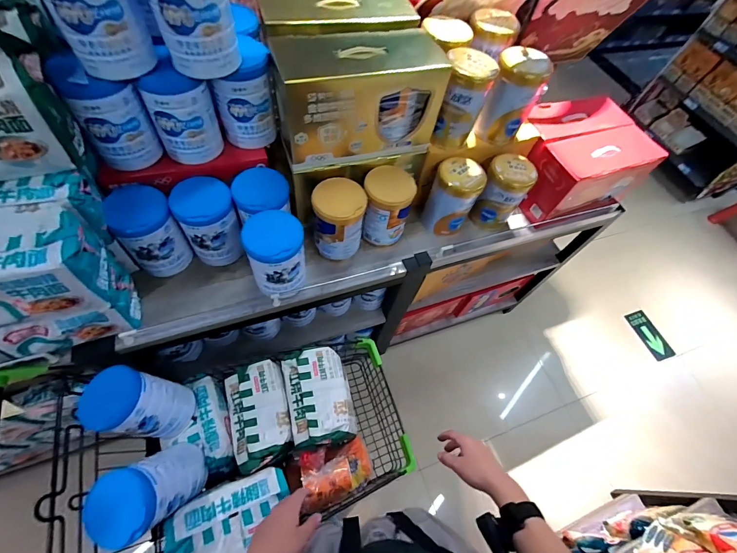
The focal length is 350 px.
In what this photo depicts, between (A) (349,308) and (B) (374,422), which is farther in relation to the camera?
(A) (349,308)

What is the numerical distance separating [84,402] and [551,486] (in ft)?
6.081

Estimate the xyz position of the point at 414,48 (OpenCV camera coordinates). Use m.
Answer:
(0.094, -0.466, 0.705)

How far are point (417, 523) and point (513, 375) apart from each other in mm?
1348

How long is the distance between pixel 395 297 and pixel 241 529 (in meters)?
0.726

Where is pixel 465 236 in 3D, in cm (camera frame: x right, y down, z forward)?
(28.7, -11.7, 102.0)

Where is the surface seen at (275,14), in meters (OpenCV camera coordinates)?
(-0.196, -0.552, 0.730)

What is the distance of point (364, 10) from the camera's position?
0.802 meters

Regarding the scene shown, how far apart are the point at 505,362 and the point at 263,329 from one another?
1.329 metres

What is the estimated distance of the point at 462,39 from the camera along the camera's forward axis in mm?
825

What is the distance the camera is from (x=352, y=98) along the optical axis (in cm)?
70.1

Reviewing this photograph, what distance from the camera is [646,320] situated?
6.221ft

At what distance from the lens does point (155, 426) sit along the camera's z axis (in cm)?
76.7

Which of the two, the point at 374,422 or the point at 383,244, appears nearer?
the point at 383,244

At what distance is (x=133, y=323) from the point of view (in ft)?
2.512

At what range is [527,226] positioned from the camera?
104.9 cm

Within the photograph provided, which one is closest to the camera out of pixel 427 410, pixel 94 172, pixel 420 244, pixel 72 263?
pixel 72 263

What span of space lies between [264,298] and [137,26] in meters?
0.578

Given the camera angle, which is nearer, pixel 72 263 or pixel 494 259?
pixel 72 263

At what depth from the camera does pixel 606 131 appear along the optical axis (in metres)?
0.983

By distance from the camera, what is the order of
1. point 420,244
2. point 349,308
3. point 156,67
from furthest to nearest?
point 349,308
point 420,244
point 156,67

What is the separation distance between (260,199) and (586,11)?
1.091 m

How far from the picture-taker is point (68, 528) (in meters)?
0.607
